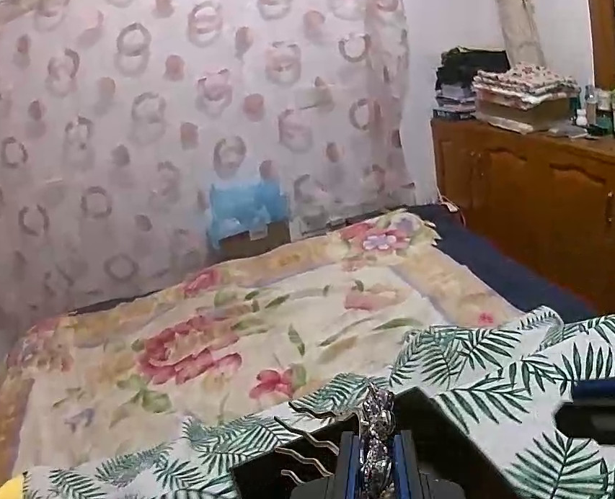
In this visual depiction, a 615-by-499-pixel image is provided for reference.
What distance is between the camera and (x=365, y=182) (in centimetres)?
212.2

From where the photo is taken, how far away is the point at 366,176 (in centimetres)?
211.6

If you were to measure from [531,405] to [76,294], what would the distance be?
2.07 m

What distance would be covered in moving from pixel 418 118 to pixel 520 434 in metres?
2.08

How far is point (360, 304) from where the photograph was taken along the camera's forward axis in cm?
104.8

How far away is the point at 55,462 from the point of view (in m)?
0.69

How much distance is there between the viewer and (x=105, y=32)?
5.346 ft

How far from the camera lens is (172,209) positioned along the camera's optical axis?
1959mm

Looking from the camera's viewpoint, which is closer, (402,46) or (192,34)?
(192,34)

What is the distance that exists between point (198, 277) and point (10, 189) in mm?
1142

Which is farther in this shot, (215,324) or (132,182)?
(132,182)

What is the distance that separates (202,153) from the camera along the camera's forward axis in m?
1.94

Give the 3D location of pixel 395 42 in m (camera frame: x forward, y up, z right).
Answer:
(1.956, 1.021, 0.379)

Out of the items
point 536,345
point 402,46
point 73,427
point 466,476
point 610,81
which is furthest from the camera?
point 402,46

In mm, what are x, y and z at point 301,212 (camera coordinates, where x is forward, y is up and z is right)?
(2115, 179, -33)

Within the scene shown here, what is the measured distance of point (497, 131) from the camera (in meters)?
1.69

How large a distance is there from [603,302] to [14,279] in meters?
2.50

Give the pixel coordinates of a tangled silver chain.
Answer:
(376, 479)
